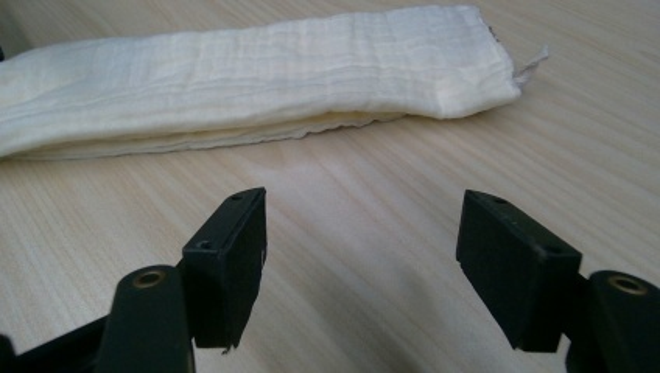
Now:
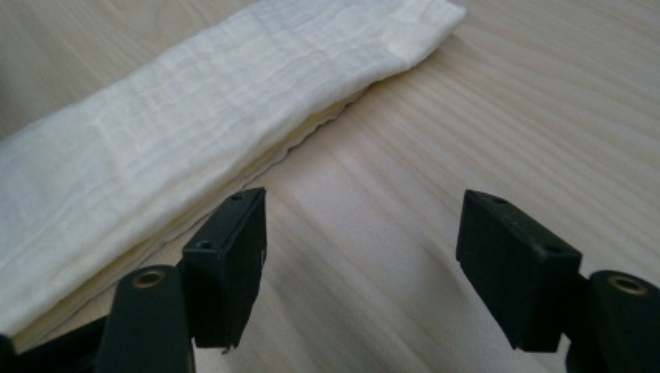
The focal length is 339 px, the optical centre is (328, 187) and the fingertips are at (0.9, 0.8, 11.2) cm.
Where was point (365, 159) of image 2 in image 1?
[358, 173]
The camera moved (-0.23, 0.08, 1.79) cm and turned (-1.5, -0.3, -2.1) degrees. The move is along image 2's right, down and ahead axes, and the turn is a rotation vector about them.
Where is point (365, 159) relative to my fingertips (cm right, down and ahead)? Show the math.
Match in image 1: (358, 173)
Lens distortion: small
With the camera's turn undone = (358, 173) rotated by (1.5, 0.3, 2.1) degrees = (360, 165)
Shift in y = 165 − 159 = 6 px, too small to triangulate
Estimated depth ≈ 13.4 cm
Right of the camera = (x − centre x) × depth ÷ focal length = (365 − 328) × 13.4 ÷ 339 = 1.5 cm
Down from the camera = (y − centre y) × depth ÷ focal length = (159 − 187) × 13.4 ÷ 339 = -1.1 cm
Offset = (right, down, depth) − fingertips = (1.5, -1.1, 13.4) − (0.9, 0.8, 11.2) = (0.6, -1.9, 2.2) cm
Between the fingers? no
